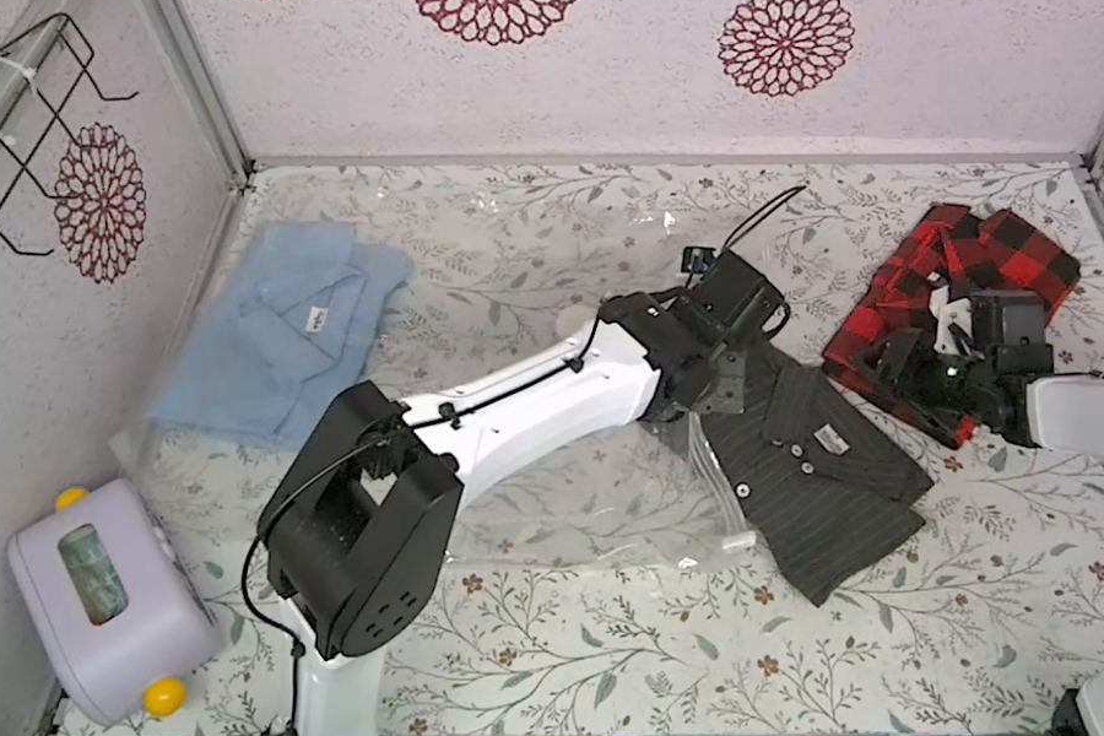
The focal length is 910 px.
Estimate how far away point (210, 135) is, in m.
1.20
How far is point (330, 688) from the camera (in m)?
0.56
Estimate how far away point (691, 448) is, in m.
0.87
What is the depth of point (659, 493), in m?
0.94
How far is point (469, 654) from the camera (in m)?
0.83
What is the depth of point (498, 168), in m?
1.23
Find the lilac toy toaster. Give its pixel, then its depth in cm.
(117, 618), 76.5 cm
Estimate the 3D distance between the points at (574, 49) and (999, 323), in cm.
61.4
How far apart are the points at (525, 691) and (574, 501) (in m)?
0.18
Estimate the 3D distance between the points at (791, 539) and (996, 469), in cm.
25.2
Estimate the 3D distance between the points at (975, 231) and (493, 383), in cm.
75.9
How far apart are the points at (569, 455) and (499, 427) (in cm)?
46.0
